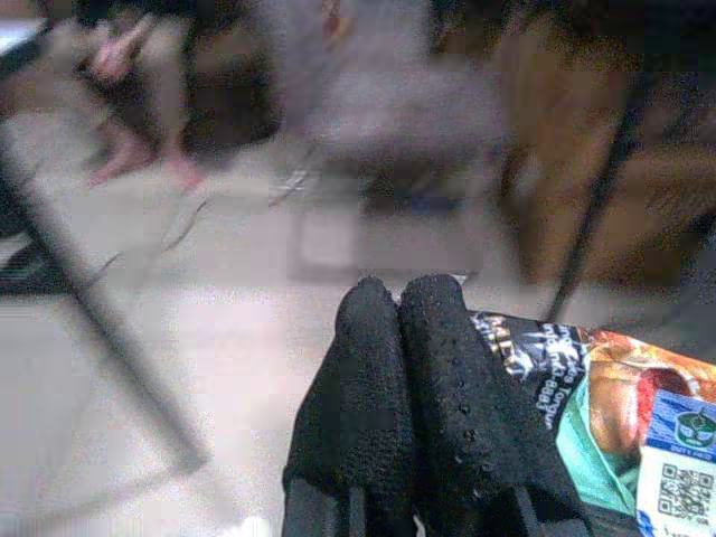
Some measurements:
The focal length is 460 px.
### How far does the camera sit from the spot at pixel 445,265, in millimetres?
1222 millimetres, roughly.

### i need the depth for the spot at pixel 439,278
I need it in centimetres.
About 9.7 centimetres.

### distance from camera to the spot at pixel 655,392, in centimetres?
About 10.4 centimetres from the camera.

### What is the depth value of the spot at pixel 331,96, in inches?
I'd estimate 39.2 inches.

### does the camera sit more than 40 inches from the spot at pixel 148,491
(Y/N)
N

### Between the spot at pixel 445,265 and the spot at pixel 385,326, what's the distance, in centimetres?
Close to 116.7 centimetres.

